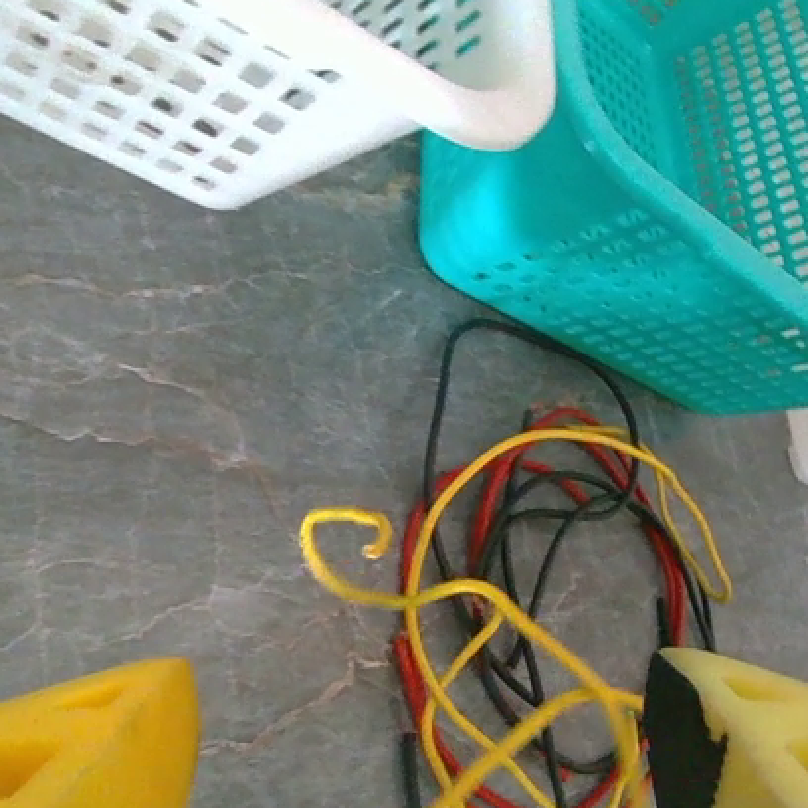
Which way the white basket at (224,64) moves to reach the teal basket at (704,228), left or right in the image: right.
The vertical direction in the image that takes the gripper away from the white basket at (224,64) is down.
Sliding the teal basket at (704,228) over to the white basket at (224,64) would move it in the image in this vertical direction: up.
